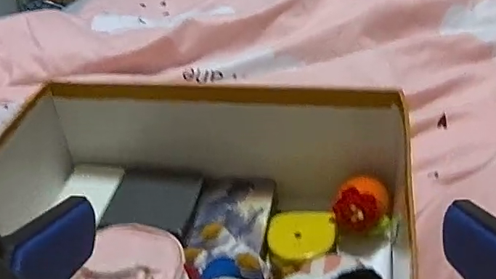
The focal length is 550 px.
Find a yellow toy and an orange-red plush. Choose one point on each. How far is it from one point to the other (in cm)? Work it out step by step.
Yellow toy: at (298, 237), depth ≈ 39.8 cm
Orange-red plush: at (360, 202), depth ≈ 39.1 cm
Difference across the image ≈ 5.4 cm
Depth difference = 39.8 - 39.1 = 0.7 cm
Total distance = √(difference across the image² + depth difference²) = √(5.4² + 0.7²) = 5.4 cm
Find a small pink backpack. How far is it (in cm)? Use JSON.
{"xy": [125, 277], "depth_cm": 32.5}
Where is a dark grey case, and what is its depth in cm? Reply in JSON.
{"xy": [154, 202], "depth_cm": 42.1}
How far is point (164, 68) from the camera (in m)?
0.679
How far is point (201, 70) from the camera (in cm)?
66.6
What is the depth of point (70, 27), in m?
0.739
